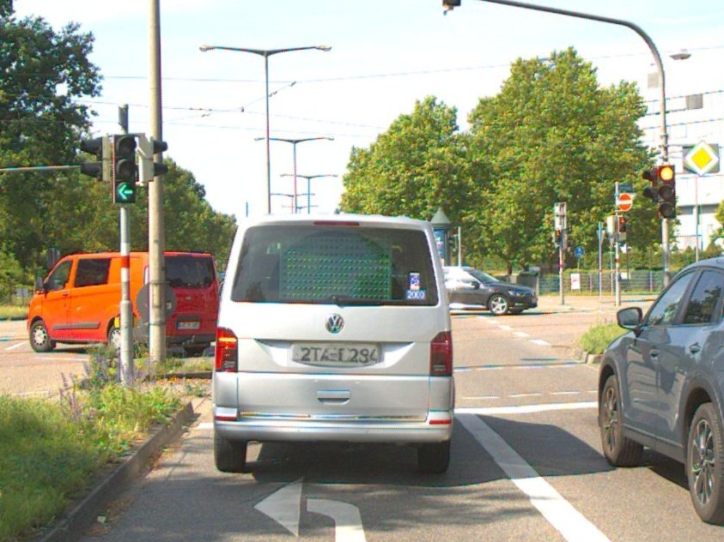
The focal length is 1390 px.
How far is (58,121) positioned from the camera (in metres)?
73.6

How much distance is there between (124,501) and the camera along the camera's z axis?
936 cm

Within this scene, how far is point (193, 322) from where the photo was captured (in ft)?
85.2

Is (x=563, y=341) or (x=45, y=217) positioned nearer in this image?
(x=563, y=341)

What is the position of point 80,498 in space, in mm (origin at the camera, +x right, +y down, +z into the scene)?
(-1726, 1330, 8496)

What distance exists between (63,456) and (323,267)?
222cm

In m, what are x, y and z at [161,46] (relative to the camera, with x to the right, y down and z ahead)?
(-2.92, -3.10, 20.10)

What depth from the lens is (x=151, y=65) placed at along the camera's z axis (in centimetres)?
2001

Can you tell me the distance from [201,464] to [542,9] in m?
12.0

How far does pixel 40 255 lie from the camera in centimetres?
7916

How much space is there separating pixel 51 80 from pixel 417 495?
64.7 m

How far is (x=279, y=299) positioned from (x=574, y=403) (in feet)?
25.1

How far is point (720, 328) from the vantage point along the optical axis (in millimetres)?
8861

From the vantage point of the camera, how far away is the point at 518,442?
41.6 feet

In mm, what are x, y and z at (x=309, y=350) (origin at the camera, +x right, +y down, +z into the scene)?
(-371, 541, 9855)

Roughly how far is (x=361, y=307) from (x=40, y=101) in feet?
203

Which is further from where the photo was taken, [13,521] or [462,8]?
[462,8]

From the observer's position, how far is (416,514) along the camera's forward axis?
9063mm

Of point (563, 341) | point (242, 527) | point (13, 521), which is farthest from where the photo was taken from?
point (563, 341)

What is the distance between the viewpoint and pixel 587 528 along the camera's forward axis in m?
8.37

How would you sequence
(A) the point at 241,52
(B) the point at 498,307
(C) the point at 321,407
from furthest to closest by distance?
(A) the point at 241,52
(B) the point at 498,307
(C) the point at 321,407

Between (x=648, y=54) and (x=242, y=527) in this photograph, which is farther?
(x=648, y=54)

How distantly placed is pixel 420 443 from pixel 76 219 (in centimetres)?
7150
